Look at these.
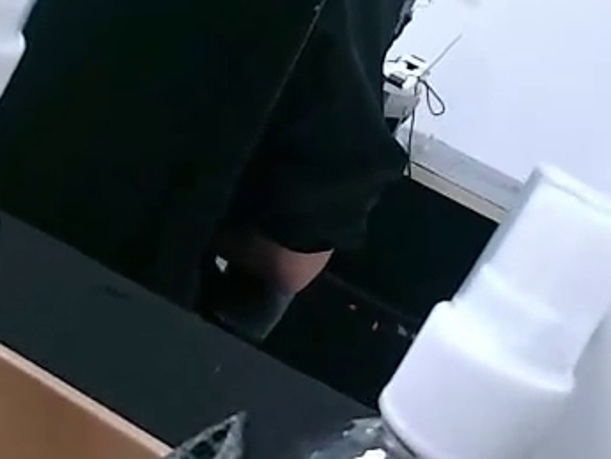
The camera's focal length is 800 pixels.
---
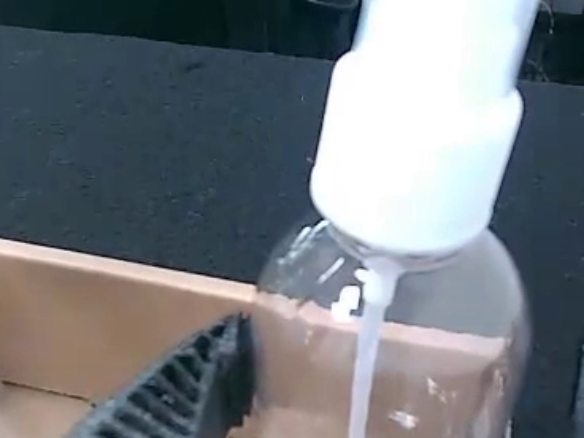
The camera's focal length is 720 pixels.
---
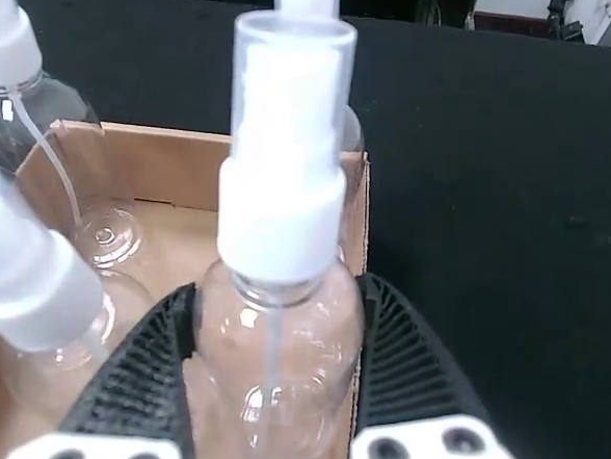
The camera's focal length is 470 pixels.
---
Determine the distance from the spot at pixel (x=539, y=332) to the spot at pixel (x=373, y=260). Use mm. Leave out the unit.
93

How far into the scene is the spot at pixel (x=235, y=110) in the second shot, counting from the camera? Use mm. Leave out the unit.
279

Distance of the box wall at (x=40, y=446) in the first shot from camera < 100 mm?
no

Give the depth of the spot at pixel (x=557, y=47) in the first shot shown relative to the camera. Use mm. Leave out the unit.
1436

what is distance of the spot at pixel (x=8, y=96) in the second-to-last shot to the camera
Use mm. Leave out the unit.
293

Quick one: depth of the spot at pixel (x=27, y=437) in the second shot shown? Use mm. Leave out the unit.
186

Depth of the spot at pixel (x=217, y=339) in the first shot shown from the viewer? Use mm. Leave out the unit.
319

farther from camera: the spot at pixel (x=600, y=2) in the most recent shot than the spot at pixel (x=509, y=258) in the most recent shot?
yes

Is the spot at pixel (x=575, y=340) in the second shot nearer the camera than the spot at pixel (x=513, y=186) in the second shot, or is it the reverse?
spot at pixel (x=575, y=340) in the second shot

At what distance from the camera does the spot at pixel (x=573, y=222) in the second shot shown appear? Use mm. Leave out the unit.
236

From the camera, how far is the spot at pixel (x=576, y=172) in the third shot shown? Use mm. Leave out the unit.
313

